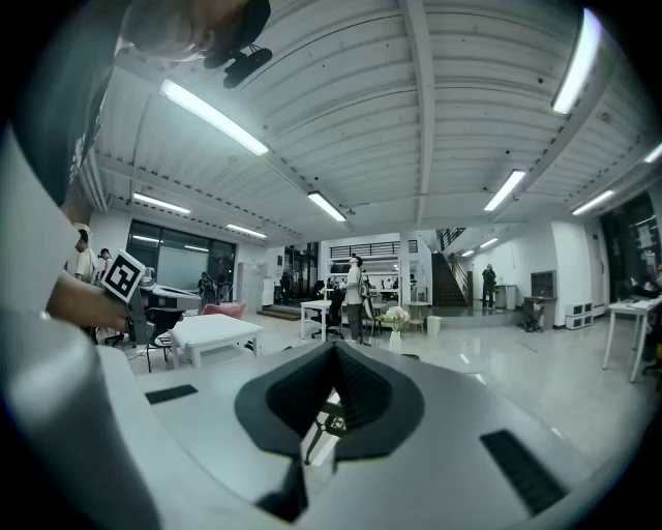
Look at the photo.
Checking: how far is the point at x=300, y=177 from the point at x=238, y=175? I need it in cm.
105.5 cm
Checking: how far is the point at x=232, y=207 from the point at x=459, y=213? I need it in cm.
553.2 cm
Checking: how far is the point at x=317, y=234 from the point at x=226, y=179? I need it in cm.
314.8 cm
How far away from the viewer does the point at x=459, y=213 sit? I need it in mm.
3192 mm
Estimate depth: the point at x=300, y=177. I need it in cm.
234.1 cm
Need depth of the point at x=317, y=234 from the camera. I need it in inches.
197.4 in
